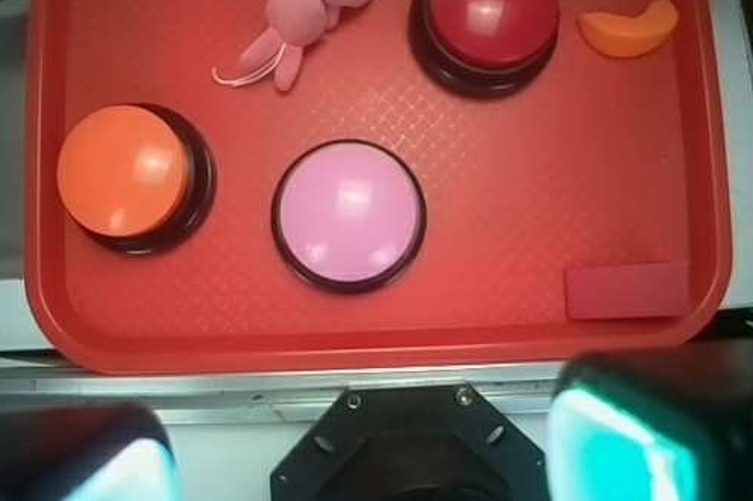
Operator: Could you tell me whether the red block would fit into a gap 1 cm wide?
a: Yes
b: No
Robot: b: No
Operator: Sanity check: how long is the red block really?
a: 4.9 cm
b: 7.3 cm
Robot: b: 7.3 cm
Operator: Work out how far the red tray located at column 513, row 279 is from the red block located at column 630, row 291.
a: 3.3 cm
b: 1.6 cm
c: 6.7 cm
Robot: c: 6.7 cm
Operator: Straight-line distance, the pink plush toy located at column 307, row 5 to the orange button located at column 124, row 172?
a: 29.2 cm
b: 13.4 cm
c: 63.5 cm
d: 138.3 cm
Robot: b: 13.4 cm
